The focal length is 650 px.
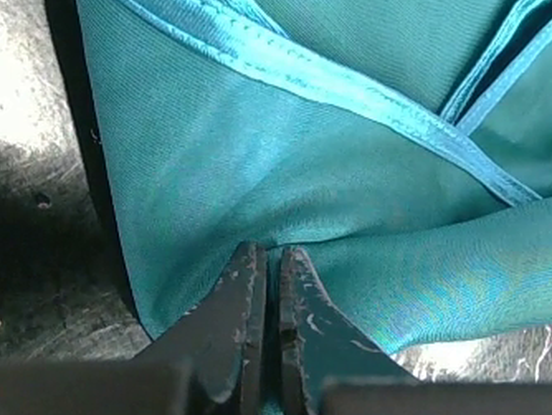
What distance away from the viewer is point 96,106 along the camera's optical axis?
0.408 feet

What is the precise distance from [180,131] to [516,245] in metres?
0.103

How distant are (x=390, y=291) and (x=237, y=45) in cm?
7.2

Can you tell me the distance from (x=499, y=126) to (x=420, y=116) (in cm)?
4.8

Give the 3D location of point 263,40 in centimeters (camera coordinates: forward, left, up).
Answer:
(13.2, 0.3, 3.5)

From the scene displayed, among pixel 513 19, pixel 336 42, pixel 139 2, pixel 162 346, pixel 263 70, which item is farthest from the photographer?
pixel 513 19

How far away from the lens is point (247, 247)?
13.8 centimetres

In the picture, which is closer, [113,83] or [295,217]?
[113,83]

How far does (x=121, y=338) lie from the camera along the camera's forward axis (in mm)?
144

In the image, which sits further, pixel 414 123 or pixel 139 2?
pixel 414 123

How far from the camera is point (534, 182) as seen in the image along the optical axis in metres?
0.217

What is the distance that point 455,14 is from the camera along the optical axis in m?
0.182

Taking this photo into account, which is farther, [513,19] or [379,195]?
[513,19]

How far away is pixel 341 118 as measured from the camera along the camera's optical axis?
16.0 centimetres

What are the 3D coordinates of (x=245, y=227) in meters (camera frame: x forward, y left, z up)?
(0.148, 0.007, -0.004)

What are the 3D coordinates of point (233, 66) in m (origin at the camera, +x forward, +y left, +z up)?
(0.134, 0.009, 0.029)

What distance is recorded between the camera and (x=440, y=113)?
18.6cm

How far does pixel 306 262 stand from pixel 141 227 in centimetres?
3.5

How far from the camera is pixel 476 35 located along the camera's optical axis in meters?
0.190

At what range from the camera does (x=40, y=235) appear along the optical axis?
4.99 inches

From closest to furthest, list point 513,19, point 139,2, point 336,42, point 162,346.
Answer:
point 162,346, point 139,2, point 336,42, point 513,19

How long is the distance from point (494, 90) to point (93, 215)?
0.130 meters

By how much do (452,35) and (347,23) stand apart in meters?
0.041
